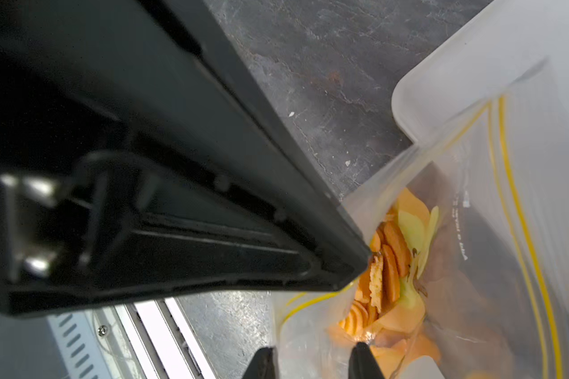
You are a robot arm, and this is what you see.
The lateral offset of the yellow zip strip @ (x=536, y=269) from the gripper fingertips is 19 centimetres to the right.
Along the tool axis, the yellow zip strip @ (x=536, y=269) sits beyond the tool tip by 14 centimetres.
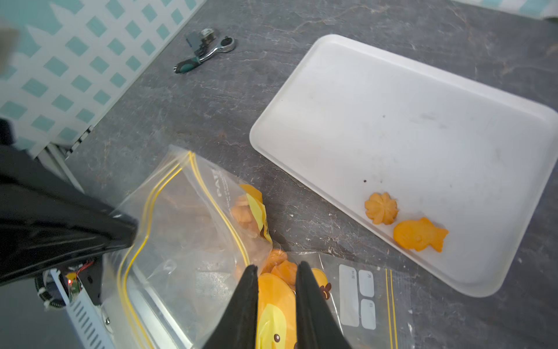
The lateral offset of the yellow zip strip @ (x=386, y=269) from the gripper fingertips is 15 centimetres to the right.
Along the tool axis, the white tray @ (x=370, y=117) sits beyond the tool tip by 27 centimetres.
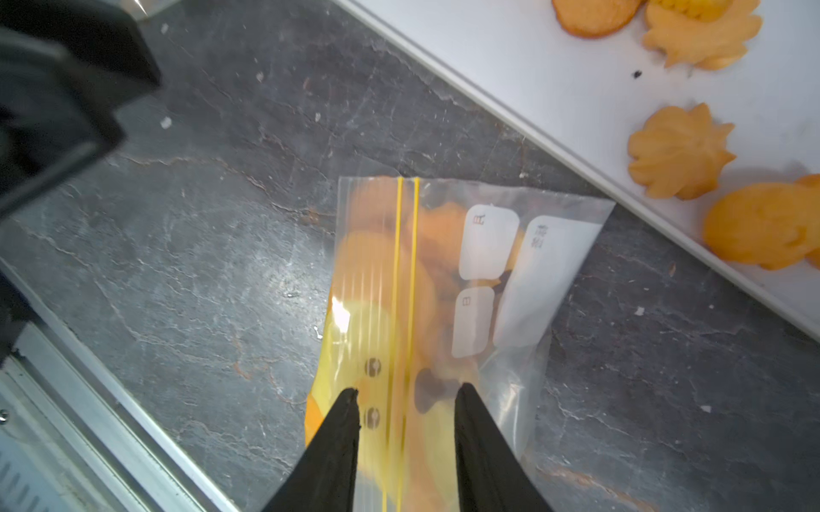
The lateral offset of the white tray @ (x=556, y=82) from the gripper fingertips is 8 centimetres to the right.
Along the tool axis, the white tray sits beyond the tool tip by 11 centimetres.
